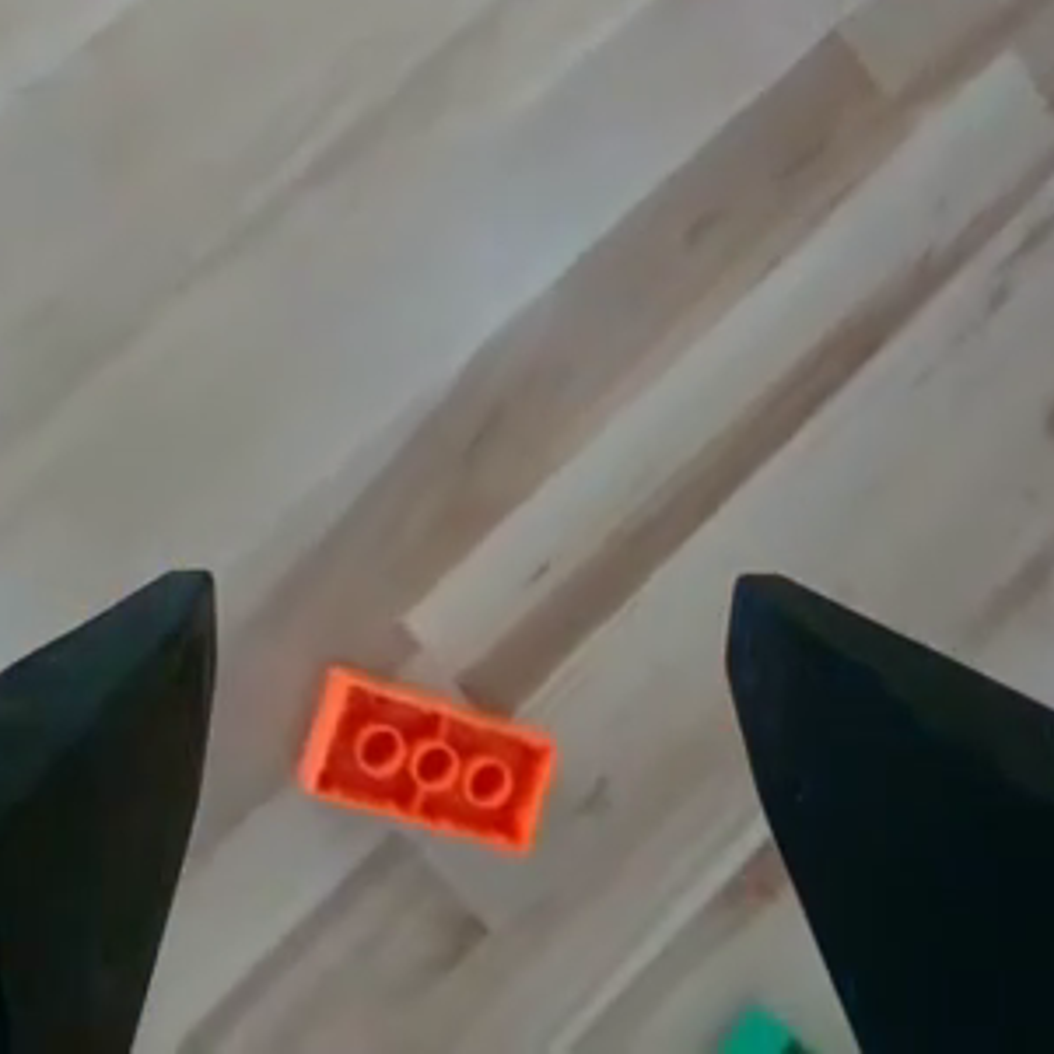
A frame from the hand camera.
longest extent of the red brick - 7 centimeters.
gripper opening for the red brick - 4 centimeters.
